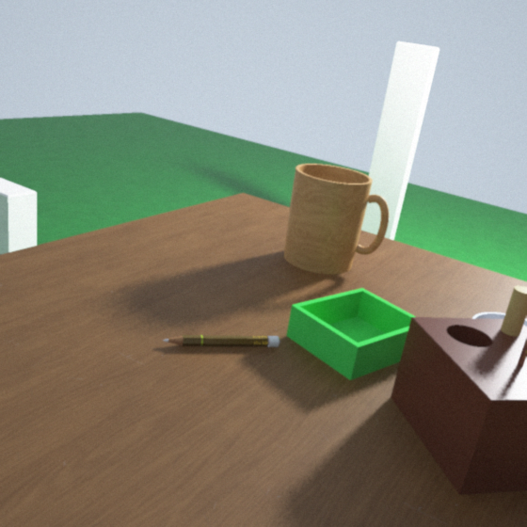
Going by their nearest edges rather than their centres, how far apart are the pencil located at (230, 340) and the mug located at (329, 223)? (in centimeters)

20

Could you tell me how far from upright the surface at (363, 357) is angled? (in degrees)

0

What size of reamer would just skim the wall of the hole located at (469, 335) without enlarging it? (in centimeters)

3

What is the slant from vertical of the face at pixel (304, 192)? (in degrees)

1

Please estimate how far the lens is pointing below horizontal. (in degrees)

21

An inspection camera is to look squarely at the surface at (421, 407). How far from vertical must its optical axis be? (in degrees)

90

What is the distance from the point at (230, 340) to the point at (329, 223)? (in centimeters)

24

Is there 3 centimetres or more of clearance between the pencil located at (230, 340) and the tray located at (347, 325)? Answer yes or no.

no

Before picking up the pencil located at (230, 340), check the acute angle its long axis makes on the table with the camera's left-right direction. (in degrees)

13

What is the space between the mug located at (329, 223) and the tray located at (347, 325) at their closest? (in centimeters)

11

